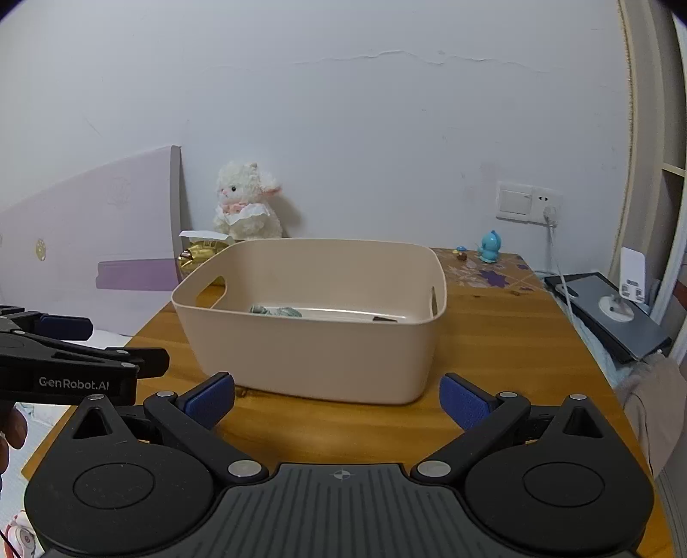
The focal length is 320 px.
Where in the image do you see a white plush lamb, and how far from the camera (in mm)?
[247,201], 647 mm

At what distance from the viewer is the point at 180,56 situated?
22.18 inches

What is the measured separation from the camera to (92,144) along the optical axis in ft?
2.293

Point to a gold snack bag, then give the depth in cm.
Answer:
[193, 255], 61.3 cm

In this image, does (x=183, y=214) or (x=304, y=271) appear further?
(x=183, y=214)

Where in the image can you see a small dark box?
[386, 319]

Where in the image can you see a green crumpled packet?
[276,311]

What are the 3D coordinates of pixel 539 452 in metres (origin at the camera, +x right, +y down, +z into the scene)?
(0.044, 0.034, 0.056)

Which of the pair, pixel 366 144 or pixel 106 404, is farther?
pixel 366 144

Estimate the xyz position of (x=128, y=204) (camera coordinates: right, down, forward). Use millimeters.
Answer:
(-598, -268, 715)

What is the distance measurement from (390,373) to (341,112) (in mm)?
583

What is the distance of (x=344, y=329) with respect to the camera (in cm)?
27.4

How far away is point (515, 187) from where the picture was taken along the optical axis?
640mm

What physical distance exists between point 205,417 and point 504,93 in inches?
30.65

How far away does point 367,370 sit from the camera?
0.300 m

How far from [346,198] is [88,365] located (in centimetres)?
67.7

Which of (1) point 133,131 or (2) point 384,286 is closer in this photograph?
(2) point 384,286

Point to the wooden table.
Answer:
(515, 343)

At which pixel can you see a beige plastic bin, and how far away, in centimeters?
(309, 348), 29.3 centimeters

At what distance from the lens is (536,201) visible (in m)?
0.644

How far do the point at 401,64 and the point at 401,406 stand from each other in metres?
0.663

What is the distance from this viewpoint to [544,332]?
438mm

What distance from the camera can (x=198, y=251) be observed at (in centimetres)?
61.2
